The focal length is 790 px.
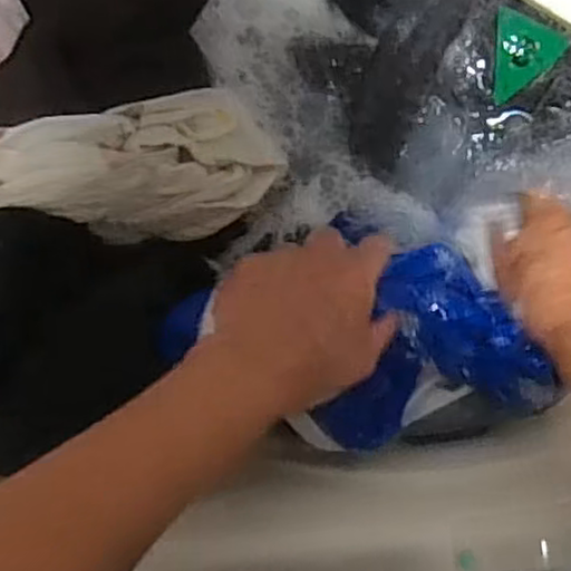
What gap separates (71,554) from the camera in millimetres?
336

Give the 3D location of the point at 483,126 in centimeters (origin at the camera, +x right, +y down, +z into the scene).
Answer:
(12.9, -10.4, 49.7)

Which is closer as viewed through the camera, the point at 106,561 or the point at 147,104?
the point at 106,561

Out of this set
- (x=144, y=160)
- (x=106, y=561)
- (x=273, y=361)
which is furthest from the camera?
(x=144, y=160)

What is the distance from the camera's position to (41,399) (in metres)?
0.46

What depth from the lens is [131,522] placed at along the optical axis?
1.162ft

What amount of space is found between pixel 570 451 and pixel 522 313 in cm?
9.4

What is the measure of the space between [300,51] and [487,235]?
0.578ft

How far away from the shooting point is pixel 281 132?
1.686 ft

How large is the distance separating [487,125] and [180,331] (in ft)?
0.76

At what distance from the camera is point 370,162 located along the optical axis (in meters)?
0.51

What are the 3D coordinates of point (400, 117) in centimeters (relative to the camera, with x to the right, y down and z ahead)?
(7.5, -10.9, 50.1)

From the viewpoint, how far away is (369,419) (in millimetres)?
478

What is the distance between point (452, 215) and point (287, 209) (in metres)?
0.11

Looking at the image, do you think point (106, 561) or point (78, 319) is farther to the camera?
point (78, 319)

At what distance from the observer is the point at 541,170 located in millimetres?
498

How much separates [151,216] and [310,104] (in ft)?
0.40

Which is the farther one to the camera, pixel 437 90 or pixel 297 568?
pixel 437 90

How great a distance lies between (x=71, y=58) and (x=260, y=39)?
0.12 m

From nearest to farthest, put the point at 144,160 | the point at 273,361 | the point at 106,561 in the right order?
the point at 106,561 → the point at 273,361 → the point at 144,160

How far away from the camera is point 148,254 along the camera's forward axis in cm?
47.6

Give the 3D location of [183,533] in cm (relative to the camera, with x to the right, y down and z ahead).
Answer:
(-4.8, 12.4, 42.4)

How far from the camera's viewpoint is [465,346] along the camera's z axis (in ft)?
1.66
